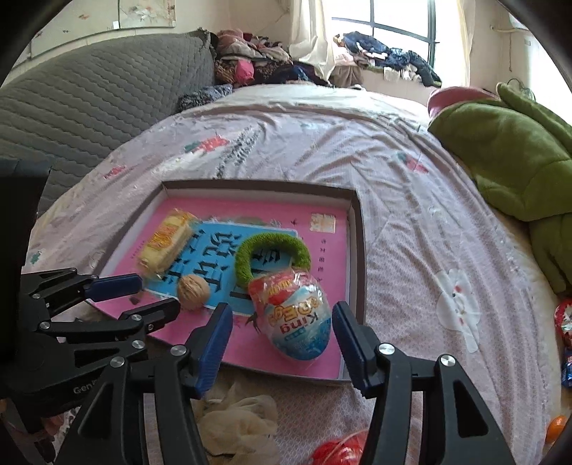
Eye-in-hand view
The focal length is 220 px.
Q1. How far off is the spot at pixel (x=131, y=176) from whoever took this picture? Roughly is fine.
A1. I'd say 15 inches.

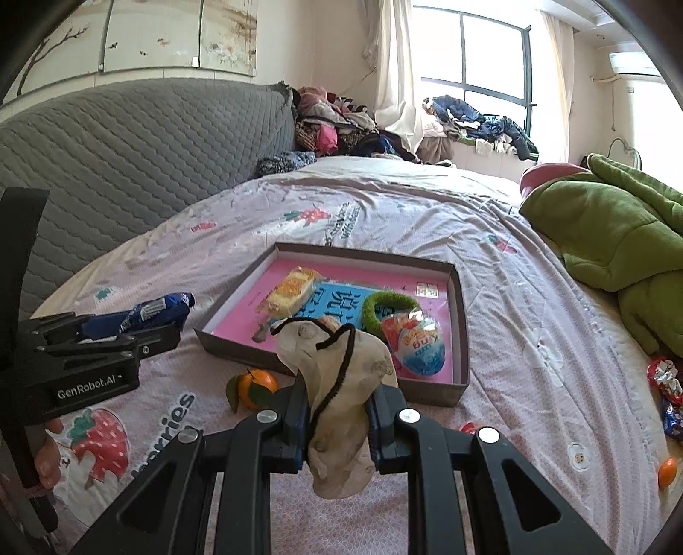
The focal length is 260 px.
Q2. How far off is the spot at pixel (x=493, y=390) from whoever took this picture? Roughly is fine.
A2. I'd say 9 inches.

